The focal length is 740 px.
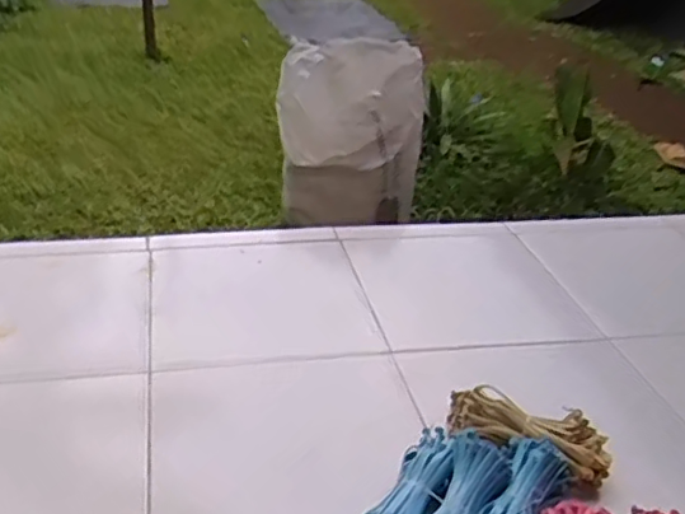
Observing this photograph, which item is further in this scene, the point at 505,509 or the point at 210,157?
the point at 210,157

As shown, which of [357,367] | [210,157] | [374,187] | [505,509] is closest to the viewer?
[505,509]

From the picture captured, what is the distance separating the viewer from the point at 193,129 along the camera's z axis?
2506 millimetres

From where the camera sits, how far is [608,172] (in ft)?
7.351

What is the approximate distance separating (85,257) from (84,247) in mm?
25

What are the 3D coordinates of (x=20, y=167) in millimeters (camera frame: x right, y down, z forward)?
(-952, -266, 2132)

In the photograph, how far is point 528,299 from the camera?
62.14 inches

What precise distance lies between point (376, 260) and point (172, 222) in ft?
2.144

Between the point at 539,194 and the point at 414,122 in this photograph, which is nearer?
the point at 414,122

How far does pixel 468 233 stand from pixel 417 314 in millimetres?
291

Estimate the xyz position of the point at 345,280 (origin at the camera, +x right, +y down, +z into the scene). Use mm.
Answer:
(4, 45, 1410)

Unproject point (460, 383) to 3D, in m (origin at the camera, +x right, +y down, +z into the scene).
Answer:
(0.210, 0.225, 1.325)

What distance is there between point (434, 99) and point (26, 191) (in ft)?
4.122

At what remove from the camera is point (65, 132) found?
238.7 centimetres

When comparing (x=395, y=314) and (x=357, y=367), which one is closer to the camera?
(x=357, y=367)

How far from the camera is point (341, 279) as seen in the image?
141.0cm

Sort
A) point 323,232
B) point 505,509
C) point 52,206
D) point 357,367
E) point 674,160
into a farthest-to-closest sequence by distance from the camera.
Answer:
point 674,160 → point 52,206 → point 323,232 → point 357,367 → point 505,509

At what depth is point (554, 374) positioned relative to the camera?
1240 mm

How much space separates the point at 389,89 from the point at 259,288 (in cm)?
58.2

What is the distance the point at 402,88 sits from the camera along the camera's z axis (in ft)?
5.443

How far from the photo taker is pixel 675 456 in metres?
1.238

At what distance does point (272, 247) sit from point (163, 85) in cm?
163.0

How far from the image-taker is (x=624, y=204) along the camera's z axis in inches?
86.10
